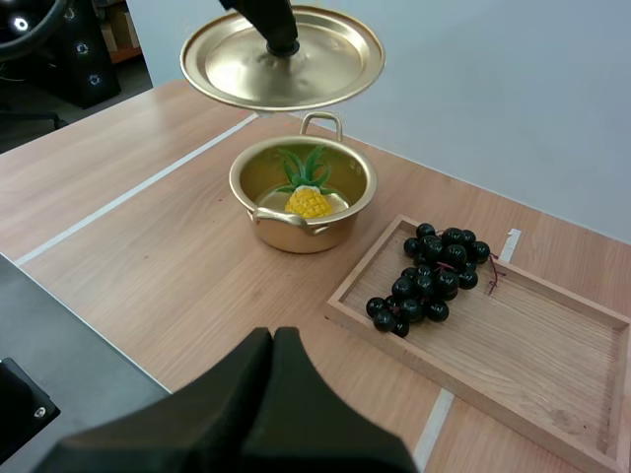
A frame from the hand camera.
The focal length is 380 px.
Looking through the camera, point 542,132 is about 45 centimeters away.
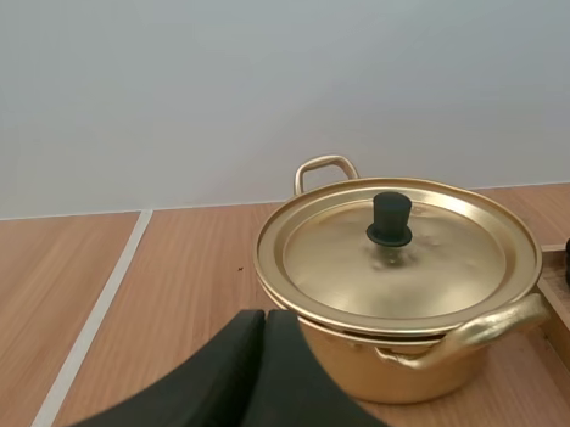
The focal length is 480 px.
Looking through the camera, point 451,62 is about 43 centimeters away.
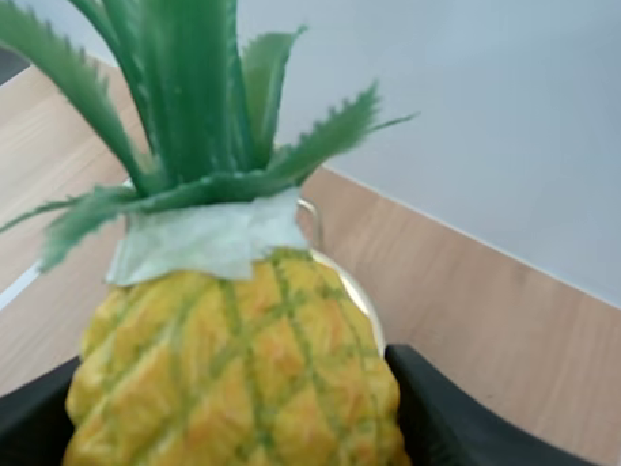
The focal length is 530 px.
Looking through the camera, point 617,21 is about 25 centimeters away.
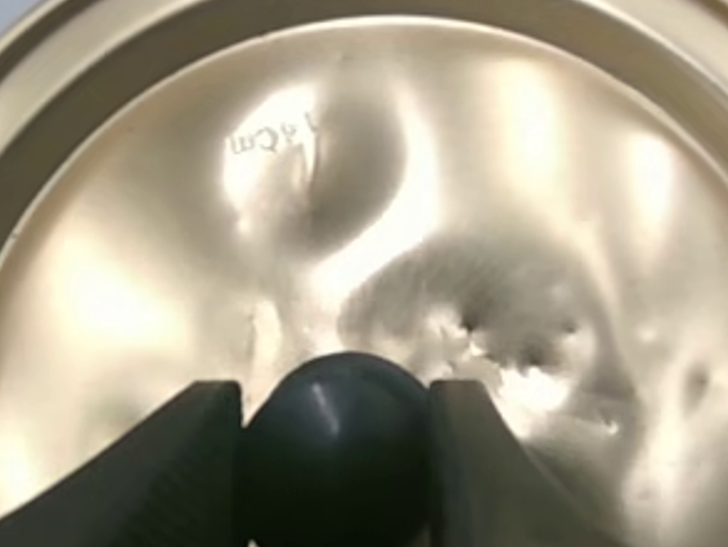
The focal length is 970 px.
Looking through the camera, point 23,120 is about 15 centimeters away.
